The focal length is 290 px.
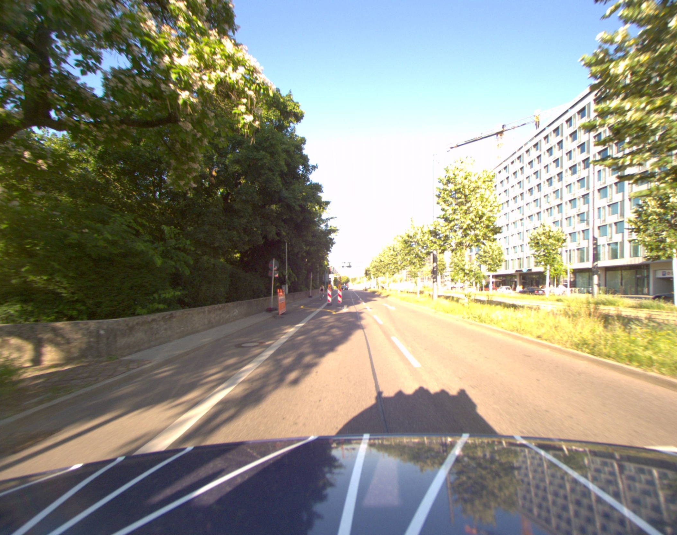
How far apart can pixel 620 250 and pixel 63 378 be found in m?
54.4

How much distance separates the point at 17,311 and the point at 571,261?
171ft

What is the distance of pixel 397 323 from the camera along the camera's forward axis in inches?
458

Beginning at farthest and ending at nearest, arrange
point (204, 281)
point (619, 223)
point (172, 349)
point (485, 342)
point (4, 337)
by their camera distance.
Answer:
point (619, 223)
point (204, 281)
point (172, 349)
point (485, 342)
point (4, 337)

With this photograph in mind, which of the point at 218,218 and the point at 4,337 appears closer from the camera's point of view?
the point at 4,337

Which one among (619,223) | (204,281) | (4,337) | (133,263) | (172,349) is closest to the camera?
(4,337)

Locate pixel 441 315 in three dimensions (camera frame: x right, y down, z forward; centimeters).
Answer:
(482, 220, 1301)

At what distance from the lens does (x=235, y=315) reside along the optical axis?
1262cm

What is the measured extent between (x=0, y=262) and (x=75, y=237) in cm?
144

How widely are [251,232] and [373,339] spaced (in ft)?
33.7

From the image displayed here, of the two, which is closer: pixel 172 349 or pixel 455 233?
pixel 172 349

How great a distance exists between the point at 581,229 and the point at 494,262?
80.5ft

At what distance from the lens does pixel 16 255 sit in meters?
6.90

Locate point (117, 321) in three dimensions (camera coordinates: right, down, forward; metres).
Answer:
(-5.55, 1.41, 7.99)

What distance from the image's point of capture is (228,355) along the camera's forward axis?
740 cm

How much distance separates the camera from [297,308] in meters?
21.7

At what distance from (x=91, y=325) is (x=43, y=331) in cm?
177

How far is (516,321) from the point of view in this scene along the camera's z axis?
9.05 m

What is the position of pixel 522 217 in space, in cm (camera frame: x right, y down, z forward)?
(4020, -1084, 6109)

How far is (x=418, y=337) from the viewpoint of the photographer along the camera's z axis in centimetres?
856

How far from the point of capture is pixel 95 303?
24.7 feet

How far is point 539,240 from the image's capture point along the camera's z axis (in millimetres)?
23592

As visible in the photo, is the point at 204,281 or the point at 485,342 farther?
the point at 204,281
